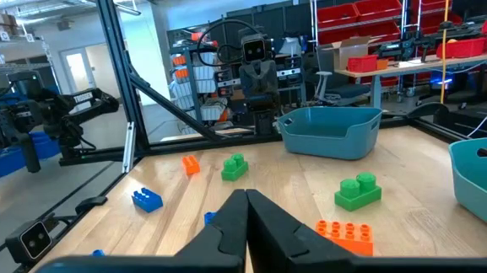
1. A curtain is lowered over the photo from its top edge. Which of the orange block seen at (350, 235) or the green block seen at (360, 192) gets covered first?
The green block.
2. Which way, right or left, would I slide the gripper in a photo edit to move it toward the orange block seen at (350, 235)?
Right.
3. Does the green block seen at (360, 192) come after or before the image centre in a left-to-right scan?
After.
